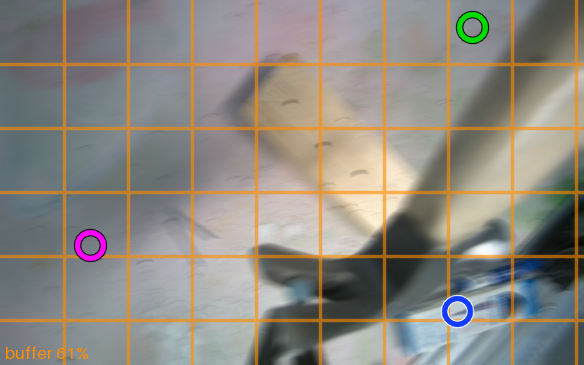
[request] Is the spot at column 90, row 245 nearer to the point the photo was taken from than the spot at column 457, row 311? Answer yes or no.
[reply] yes
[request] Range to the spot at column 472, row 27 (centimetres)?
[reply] 28.9 centimetres
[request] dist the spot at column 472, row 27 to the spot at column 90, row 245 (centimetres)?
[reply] 54.8 centimetres
